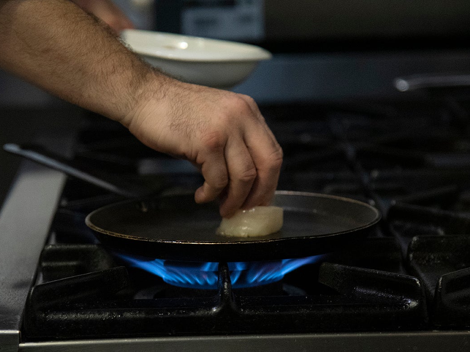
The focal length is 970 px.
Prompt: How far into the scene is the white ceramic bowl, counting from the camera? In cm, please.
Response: Maybe 101.7 cm.

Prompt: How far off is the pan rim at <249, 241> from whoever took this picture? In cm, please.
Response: About 74.4 cm.

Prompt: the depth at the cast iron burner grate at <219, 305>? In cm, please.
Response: That's 70.5 cm.

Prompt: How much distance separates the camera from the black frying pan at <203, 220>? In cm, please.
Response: 90.8 cm from the camera.

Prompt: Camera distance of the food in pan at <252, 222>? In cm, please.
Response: Estimated at 83.7 cm.

